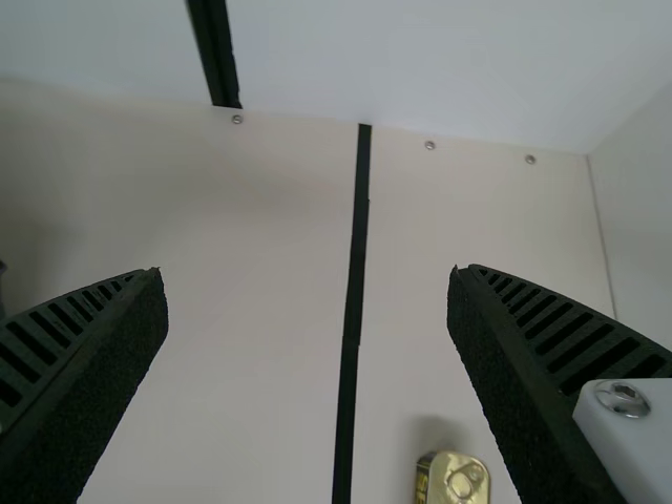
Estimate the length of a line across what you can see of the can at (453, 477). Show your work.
Actual size: about 6.4 cm
Endpoints: (416, 477), (488, 477)
Apparent size = 488 - 416 = 72 px
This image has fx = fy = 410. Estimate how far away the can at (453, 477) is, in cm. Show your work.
Distance from the camera = focal length * actual size / apparent size = 410 * 6.4 / 72 = 36.4 cm
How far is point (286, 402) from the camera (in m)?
0.412
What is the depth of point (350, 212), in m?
0.500
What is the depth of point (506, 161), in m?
0.555
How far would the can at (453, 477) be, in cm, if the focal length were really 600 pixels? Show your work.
Distance from the camera = focal length * actual size / apparent size = 600 * 6.4 / 72 = 53.3 cm
